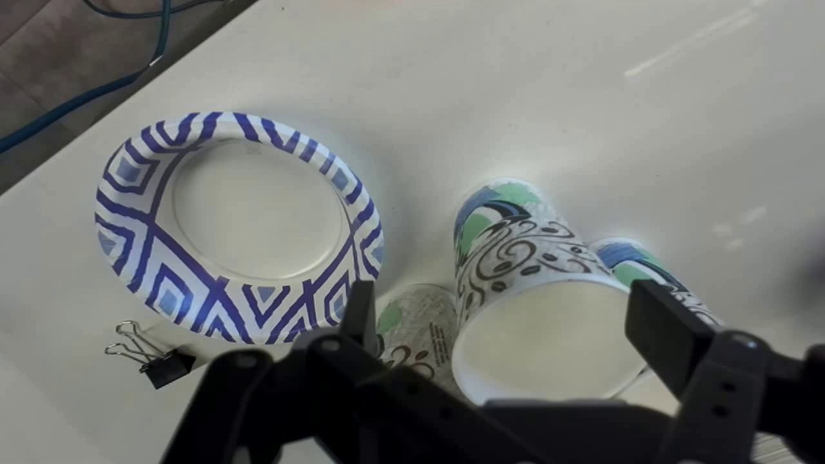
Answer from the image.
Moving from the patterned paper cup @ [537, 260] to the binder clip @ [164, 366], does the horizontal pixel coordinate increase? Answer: no
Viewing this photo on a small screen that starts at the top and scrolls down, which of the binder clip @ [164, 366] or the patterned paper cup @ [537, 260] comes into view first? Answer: the patterned paper cup
